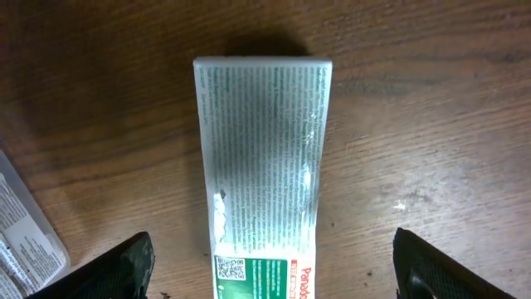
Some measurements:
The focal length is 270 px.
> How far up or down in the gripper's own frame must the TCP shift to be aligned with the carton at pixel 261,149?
2.7 centimeters up
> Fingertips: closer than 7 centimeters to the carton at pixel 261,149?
yes
